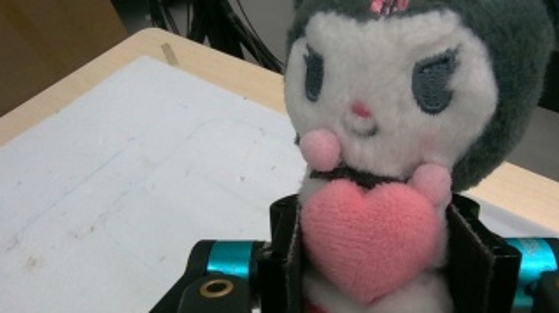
Is the pink heart narrow enough for the fingers, given they open to 6 cm? Reply YES or NO.
=> YES
As the camera sees it, how much left or right, up or down, and forward or back does the pink heart @ (370, 231) need to travel to get to the plush doll @ (414, 72)? (in cm) Positive means left and down and forward.
=> -0.8, -3.1, -0.6
